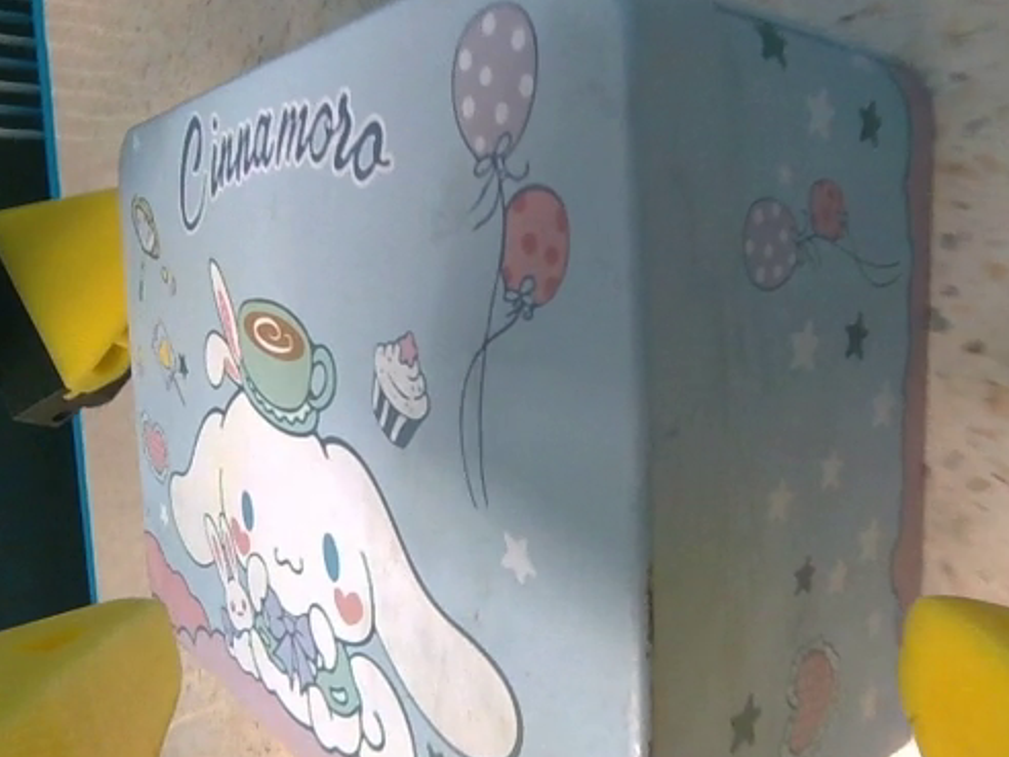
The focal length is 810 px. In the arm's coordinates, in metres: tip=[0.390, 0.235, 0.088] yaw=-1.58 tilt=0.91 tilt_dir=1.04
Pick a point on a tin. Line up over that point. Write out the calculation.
Tin: at (540, 415)
Spot straight below the gripper: (535, 639)
Error right in the image ≈ 0.002 m
Error up in the image ≈ 0.027 m
Image right, in the arm's axes = (cos(yaw), sin(yaw)) = (cos(-1.58), sin(-1.58)) = (-0.009, -1.000)
Image up, in the arm's axes = (-sin(yaw), cos(yaw)) = (1.000, -0.009)
Move = error right × image right + error up × image up = 0.002 × (-0.009, -1.000) + 0.027 × (1.000, -0.009) = (0.027, -0.002) m
Target = tip + move = (0.390, 0.235) + (0.027, -0.002) = (0.417, 0.233) m
Distance to move = √(0.027² + (-0.002)²) = 0.027 m
Lined up already (within 0.02 m)? 0.027 ≥ 0.02, so no
